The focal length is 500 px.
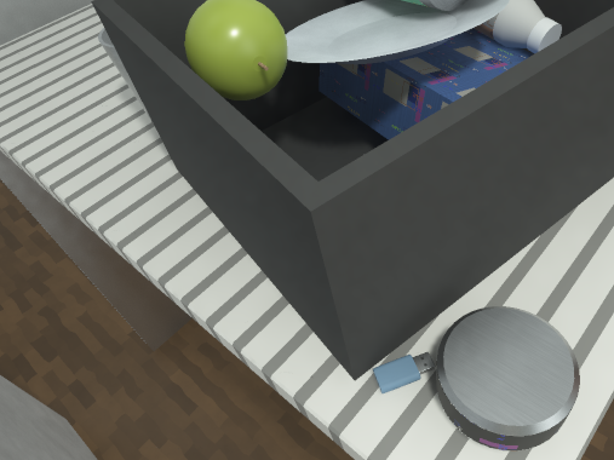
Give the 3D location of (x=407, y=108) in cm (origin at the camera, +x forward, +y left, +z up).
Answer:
(40.4, -8.4, 10.0)

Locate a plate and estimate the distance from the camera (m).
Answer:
[385,29], 0.419 m

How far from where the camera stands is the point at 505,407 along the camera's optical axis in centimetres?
27.2

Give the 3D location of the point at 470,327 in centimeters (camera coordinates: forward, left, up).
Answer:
(30.9, -10.5, -6.3)

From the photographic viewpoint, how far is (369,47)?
0.388 m

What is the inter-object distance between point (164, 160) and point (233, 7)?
0.241m

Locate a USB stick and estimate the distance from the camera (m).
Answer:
[402,371], 0.327 m

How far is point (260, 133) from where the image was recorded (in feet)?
0.841

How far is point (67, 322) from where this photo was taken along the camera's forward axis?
142.9 centimetres

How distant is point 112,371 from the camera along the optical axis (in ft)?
4.261

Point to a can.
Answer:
(506, 378)

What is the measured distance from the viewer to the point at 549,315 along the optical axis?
34.0 centimetres

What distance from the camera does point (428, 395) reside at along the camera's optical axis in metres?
0.321

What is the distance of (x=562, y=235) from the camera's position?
383mm
